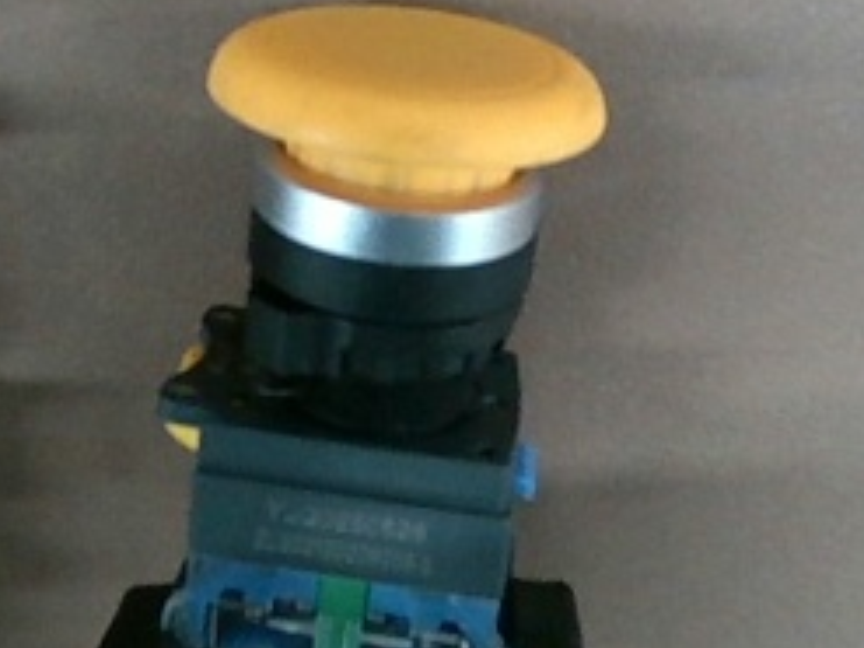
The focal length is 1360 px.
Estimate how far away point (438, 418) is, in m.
0.140
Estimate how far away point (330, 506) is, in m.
0.139
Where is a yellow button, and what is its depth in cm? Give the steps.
Location: (397, 96)
Endpoints: (215, 105), (606, 105)
Size in pixels = 606 - 215 = 391 px
Real size ~ 4.0 cm
Distance from the camera = focal length * real size / size in pixels = 1360 * 4.0 / 391 = 13.9 cm
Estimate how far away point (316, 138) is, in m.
0.133
